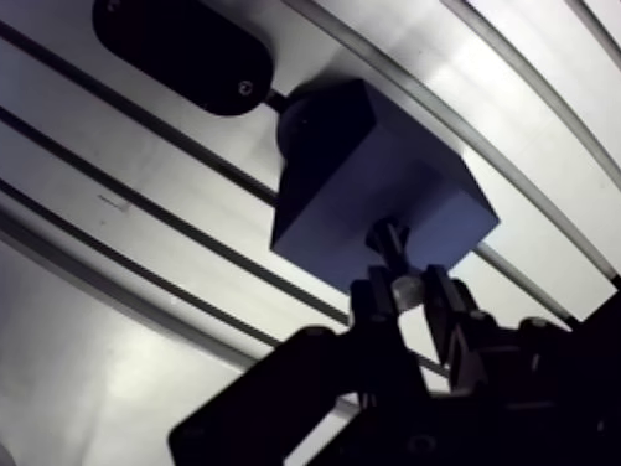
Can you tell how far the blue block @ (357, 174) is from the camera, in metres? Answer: I'd say 0.189 metres.
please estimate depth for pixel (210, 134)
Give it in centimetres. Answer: Approximately 25.5 centimetres.
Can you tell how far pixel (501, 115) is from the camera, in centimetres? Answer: 24.5 centimetres.
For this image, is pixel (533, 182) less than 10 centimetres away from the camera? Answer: No.
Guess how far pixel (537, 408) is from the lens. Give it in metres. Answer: 0.085 metres or so.
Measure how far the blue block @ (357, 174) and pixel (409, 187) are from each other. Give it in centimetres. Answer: Best guess: 2.3 centimetres.
